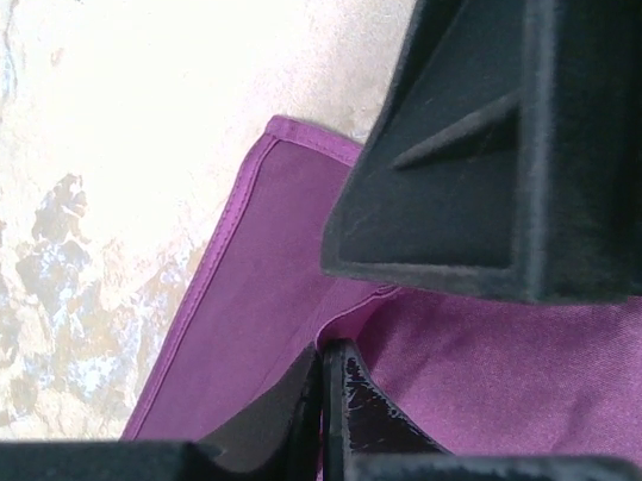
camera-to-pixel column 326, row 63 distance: 19.3cm
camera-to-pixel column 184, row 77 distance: 21.7cm
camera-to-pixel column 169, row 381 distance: 21.4cm
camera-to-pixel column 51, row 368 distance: 23.9cm
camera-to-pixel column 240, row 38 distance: 20.8cm
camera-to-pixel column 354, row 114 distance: 18.8cm
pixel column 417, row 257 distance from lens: 9.4cm
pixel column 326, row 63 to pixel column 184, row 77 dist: 6.3cm
